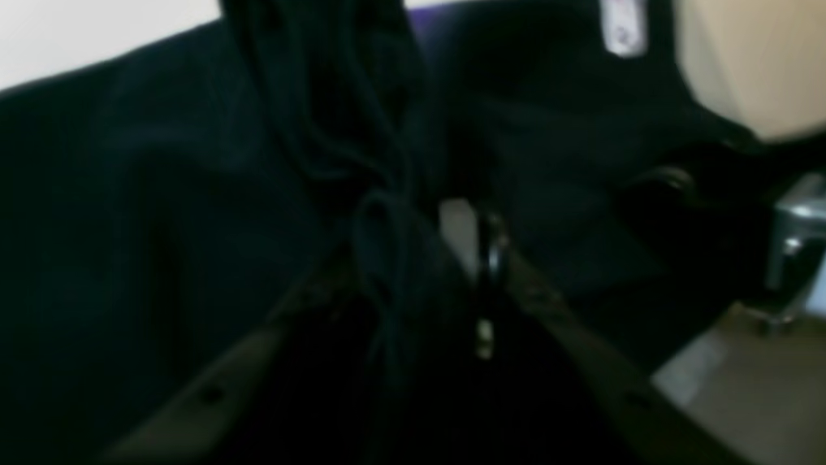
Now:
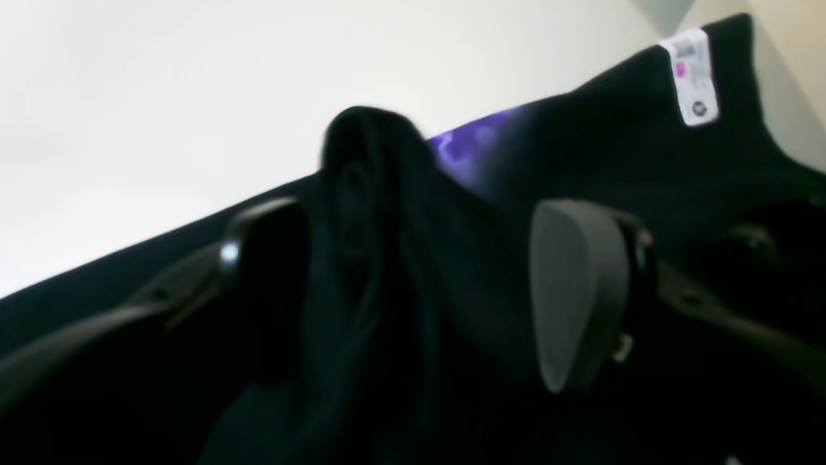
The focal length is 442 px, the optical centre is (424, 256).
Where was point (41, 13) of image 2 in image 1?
out of view
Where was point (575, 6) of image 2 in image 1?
out of view
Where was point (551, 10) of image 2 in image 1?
out of view
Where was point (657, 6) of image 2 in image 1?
out of view
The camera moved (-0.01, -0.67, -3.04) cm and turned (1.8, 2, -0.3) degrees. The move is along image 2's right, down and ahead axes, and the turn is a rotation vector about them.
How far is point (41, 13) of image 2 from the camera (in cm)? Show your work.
Match in image 1: out of view, so can't triangulate
Depth by eye ≈ 22.7 cm
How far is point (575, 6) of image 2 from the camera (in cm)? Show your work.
Match in image 1: out of view, so can't triangulate
Depth by eye ≈ 30.0 cm
